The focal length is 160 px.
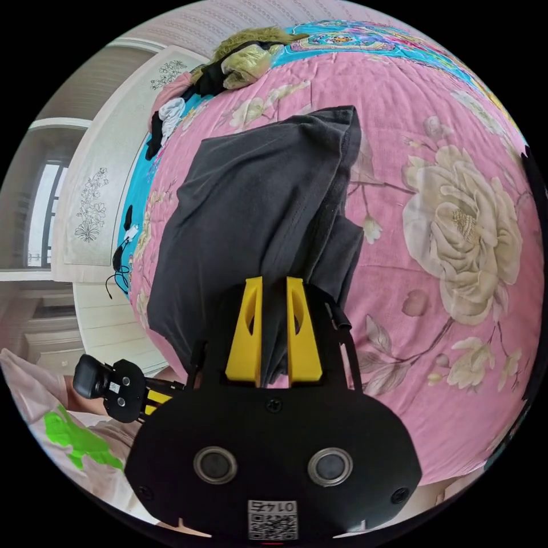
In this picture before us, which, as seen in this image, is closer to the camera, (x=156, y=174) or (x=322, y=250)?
(x=322, y=250)

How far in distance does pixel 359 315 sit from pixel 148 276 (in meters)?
0.46

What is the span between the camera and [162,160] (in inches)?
15.62

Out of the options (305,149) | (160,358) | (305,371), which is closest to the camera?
(305,371)

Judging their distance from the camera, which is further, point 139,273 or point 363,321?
point 139,273

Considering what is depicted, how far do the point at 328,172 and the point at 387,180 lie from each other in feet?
0.21

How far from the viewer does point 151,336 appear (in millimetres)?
386

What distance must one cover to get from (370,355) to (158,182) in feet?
2.09

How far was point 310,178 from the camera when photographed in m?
0.15

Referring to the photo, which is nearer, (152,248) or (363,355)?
(363,355)

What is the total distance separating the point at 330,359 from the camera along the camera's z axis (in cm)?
6.3

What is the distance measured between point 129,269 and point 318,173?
75.9 centimetres

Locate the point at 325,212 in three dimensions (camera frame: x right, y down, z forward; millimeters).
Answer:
(52, -65, 142)

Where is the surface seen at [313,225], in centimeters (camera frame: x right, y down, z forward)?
(4.1, -5.3, 14.8)

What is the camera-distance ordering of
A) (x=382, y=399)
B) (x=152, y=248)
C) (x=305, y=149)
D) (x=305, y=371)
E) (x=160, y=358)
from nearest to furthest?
(x=305, y=371), (x=382, y=399), (x=305, y=149), (x=152, y=248), (x=160, y=358)

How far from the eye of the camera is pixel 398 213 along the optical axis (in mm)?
116

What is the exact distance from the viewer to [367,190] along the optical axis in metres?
0.13

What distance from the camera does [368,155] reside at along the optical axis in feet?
0.40

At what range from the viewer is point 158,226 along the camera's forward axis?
34.8cm

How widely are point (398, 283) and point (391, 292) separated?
0.033 feet

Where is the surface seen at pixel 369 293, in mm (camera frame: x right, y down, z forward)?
(90, 12, 132)

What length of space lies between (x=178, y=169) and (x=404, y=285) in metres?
0.48

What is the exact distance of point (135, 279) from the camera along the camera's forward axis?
426mm
